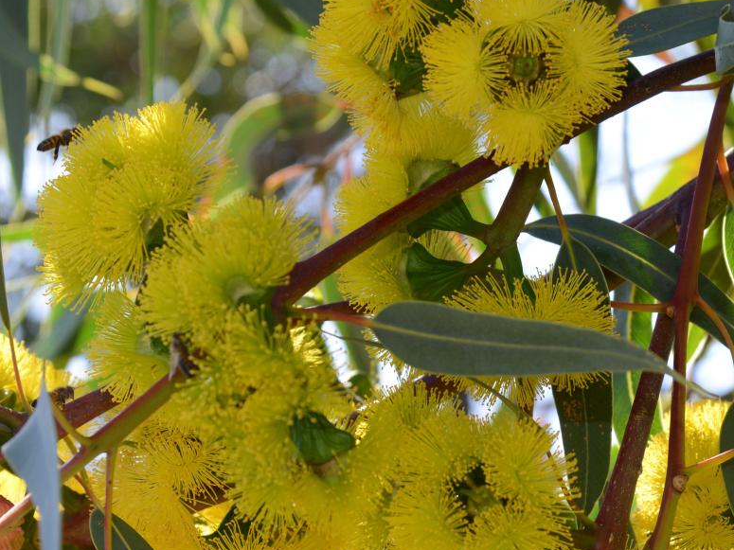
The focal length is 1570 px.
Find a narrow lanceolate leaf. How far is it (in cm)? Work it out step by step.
Pixel: (502, 345)
Endpoints: (374, 330), (684, 379)
Size in pixels = sqrt((684 - 374)^2 + (379 - 330)^2) = 314 px
Physical size ≈ 7.8 cm
Depth = focal length * physical size / size in pixels = 1570 * 7.8 / 314 = 39.0 cm
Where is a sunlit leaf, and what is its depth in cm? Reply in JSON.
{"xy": [41, 484], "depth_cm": 36.0}
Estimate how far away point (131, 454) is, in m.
0.47
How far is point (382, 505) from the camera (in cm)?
42.6
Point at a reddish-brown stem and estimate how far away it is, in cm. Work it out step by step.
Pixel: (461, 183)
Endpoints: (272, 300), (711, 50)
Size in pixels = sqrt((711 - 272)^2 + (300 - 50)^2) = 505 px
Physical size ≈ 14.2 cm
Depth = focal length * physical size / size in pixels = 1570 * 14.2 / 505 = 44.1 cm
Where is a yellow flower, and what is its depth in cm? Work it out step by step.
Pixel: (121, 197)
Endpoints: (49, 286), (195, 110)
Size in pixels = sqrt((195 - 49)^2 + (286 - 110)^2) = 229 px
Physical size ≈ 6.5 cm
Depth = focal length * physical size / size in pixels = 1570 * 6.5 / 229 = 44.6 cm
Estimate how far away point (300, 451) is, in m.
0.40
